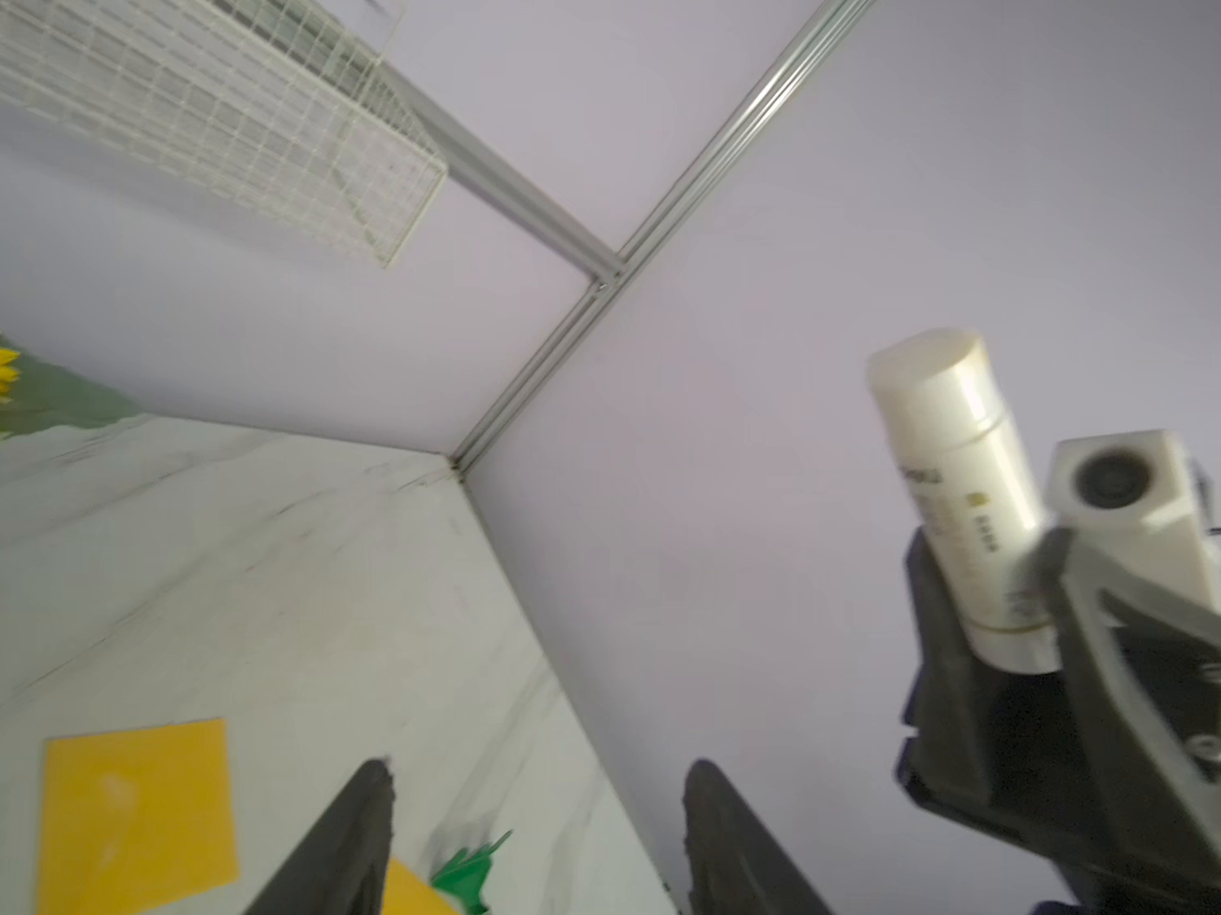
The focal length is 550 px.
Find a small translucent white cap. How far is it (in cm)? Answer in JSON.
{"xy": [929, 378], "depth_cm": 12.0}
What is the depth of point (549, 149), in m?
0.604
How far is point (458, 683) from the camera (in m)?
0.635
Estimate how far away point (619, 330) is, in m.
0.814
